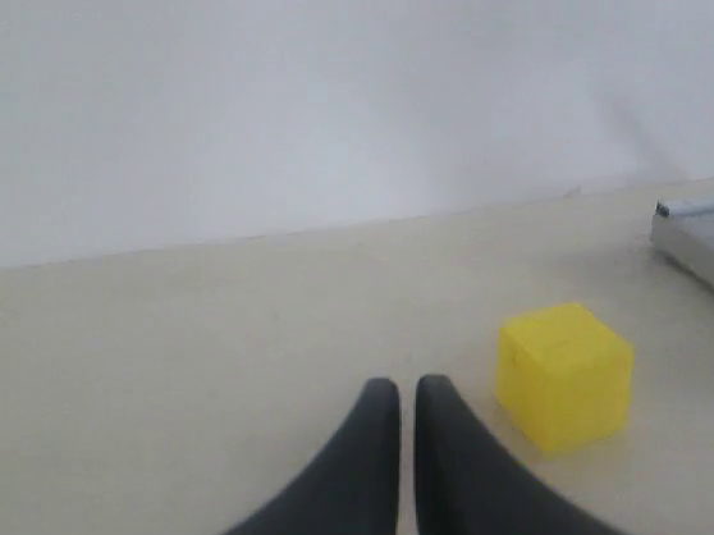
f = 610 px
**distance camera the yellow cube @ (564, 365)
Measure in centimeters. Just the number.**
36.9

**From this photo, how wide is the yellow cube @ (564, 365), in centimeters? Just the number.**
8.3

